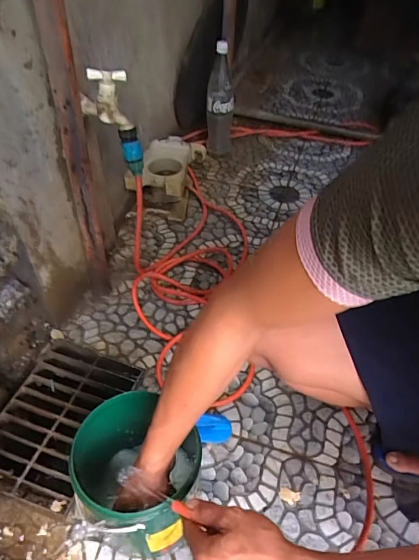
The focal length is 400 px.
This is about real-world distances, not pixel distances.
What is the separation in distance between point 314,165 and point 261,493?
1.084 metres

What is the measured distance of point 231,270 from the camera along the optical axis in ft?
3.390

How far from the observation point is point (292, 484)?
647mm

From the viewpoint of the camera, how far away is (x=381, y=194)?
0.228 meters

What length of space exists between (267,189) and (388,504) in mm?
935

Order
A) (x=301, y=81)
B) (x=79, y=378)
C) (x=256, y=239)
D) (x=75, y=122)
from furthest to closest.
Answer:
(x=301, y=81) > (x=256, y=239) > (x=79, y=378) > (x=75, y=122)

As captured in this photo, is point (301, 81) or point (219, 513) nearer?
point (219, 513)

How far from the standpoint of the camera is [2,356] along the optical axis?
74.5 centimetres

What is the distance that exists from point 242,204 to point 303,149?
1.306 feet

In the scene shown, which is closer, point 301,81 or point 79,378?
point 79,378

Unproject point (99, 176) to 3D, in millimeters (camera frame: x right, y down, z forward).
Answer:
(-255, -237, 962)

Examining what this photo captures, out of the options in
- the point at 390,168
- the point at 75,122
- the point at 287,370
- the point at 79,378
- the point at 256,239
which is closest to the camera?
the point at 390,168

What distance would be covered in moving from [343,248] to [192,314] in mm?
672

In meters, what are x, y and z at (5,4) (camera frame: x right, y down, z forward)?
(-0.279, -0.374, 0.593)

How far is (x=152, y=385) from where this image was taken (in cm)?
77.9

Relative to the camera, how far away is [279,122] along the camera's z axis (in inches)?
63.44

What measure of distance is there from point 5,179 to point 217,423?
0.540 meters

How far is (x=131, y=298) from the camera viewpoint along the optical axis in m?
0.934

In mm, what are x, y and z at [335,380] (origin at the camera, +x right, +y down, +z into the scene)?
(166, 132, 513)

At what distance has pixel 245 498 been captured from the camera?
62.8cm

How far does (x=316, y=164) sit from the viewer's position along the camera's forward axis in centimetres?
140.0

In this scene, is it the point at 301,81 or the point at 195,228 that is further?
the point at 301,81

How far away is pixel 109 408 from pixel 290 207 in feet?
2.807
